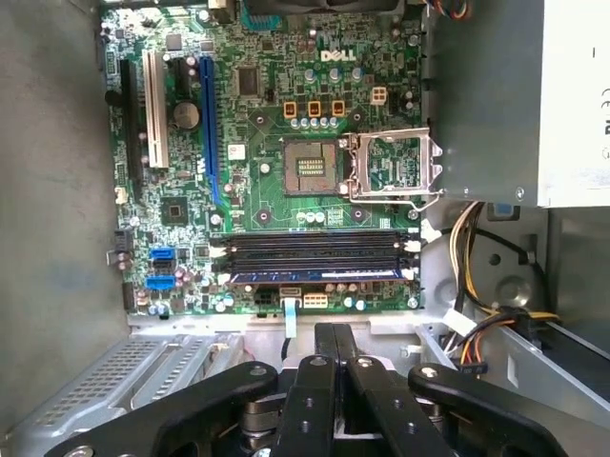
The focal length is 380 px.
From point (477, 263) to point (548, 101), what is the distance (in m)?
0.184

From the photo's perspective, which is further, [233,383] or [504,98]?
[504,98]

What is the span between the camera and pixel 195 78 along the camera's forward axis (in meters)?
0.287

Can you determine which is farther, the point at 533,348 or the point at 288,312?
the point at 288,312

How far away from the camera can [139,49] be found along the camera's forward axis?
0.942 ft

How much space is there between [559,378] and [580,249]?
0.113 meters

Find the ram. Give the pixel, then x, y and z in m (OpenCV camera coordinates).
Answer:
(315, 276), at (0.007, 0.033, 0.286)

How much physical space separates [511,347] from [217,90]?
0.282 meters

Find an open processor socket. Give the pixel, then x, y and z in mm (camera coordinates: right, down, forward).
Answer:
[391, 167], at (67, -52, 294)

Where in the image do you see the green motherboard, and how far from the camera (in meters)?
(258,114), 0.292 meters

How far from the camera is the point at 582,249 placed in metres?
0.267

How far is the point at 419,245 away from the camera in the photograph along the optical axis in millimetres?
283

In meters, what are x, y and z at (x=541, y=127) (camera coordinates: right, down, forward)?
(0.096, -0.043, 0.152)

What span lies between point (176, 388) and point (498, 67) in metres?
0.254

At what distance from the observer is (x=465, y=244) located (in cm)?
29.9

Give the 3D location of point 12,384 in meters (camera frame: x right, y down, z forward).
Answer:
(-0.151, 0.078, 0.192)

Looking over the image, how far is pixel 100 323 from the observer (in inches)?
11.00

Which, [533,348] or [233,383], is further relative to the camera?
[533,348]

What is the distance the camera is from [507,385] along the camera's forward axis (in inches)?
10.23

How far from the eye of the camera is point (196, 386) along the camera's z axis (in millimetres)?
102
